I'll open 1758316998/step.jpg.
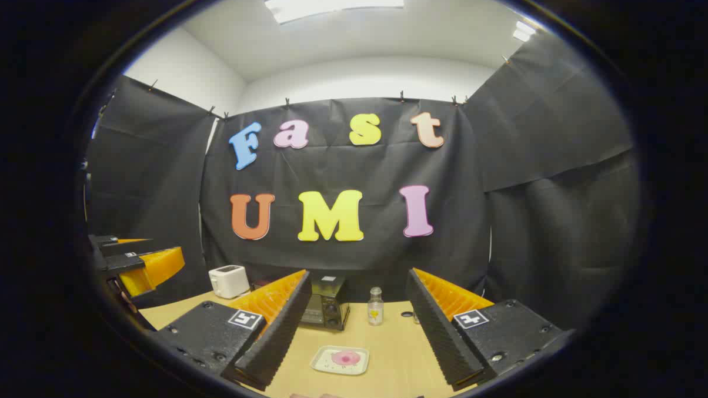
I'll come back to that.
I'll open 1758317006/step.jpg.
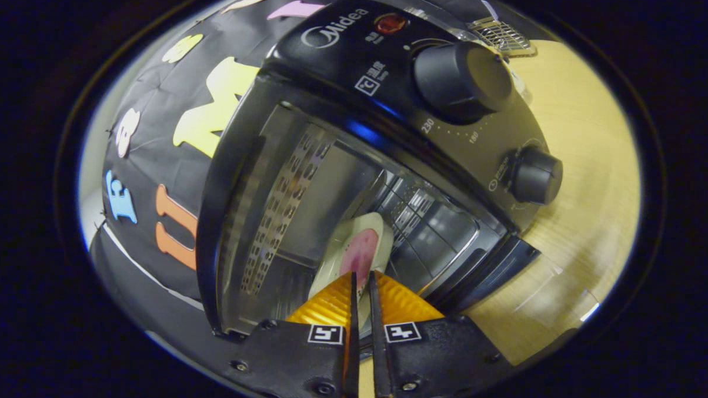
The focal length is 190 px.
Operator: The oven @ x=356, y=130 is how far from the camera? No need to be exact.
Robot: 6 cm
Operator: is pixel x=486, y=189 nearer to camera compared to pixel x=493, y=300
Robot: yes
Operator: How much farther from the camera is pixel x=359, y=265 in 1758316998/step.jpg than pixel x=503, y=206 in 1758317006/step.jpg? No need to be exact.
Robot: 86 cm
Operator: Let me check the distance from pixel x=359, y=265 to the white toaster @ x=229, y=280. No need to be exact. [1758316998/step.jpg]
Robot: 71 cm
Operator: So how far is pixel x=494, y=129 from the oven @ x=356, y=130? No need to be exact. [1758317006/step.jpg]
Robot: 6 cm
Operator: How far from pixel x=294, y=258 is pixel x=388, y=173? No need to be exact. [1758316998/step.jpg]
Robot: 74 cm
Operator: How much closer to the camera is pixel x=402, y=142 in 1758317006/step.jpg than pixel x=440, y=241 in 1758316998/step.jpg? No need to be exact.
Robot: 86 cm
